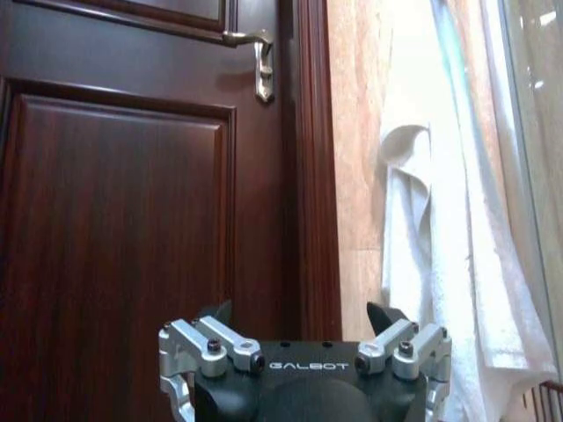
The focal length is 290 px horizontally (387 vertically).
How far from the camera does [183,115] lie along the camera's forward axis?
0.633m

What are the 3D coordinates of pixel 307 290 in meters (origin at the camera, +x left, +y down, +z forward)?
(-0.041, 0.110, 0.538)

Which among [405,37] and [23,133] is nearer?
[23,133]

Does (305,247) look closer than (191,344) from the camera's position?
No

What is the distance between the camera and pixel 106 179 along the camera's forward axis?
1.868 ft

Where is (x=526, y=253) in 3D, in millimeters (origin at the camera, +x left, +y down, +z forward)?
(-584, 75, 689)

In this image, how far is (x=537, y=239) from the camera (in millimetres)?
685

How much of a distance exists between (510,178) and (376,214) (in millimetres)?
408

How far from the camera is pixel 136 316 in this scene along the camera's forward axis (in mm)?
550

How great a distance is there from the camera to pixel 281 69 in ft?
2.318

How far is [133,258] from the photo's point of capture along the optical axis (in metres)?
0.563

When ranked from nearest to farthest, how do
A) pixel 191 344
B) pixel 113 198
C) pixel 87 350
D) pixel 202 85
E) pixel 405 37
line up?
pixel 191 344 < pixel 87 350 < pixel 113 198 < pixel 202 85 < pixel 405 37

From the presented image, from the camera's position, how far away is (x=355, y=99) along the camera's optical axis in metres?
0.648

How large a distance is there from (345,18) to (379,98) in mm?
164

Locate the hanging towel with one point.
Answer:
(440,263)

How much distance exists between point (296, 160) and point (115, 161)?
1.210 ft

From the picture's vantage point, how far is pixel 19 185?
526 millimetres

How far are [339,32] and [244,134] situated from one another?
0.285m
